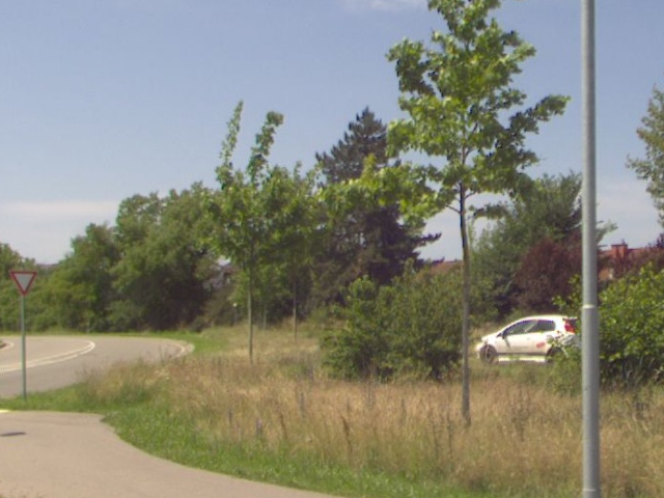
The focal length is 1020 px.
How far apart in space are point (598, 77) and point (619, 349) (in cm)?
1101

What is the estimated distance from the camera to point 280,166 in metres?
29.2

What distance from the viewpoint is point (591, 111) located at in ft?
26.2

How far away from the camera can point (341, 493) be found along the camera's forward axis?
370 inches

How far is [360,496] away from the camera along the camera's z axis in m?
9.28

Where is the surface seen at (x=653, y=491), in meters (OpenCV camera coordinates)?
(2.71, 1.96, 8.32)

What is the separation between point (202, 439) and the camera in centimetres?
1401

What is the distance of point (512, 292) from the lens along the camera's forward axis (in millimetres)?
55403

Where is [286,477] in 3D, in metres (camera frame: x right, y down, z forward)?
(-0.45, 2.24, 10.35)

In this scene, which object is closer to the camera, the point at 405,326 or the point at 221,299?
the point at 405,326

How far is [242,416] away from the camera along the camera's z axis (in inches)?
565

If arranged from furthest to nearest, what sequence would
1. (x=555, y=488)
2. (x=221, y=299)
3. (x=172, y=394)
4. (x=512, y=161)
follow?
(x=221, y=299) > (x=172, y=394) > (x=512, y=161) > (x=555, y=488)

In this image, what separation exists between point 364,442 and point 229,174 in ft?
59.1

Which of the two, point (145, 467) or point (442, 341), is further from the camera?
point (442, 341)

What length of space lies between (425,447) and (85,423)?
8.74m

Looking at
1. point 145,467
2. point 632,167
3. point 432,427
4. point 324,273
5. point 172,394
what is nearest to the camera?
point 432,427

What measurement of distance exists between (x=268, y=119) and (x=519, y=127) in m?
15.0

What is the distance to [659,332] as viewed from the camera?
720 inches

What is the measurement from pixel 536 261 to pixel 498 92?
4029 cm

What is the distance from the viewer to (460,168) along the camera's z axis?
13.0 metres

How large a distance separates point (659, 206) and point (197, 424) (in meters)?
32.0

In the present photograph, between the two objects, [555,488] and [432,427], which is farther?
[432,427]

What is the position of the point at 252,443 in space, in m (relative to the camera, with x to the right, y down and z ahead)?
(-0.99, 2.36, 12.83)
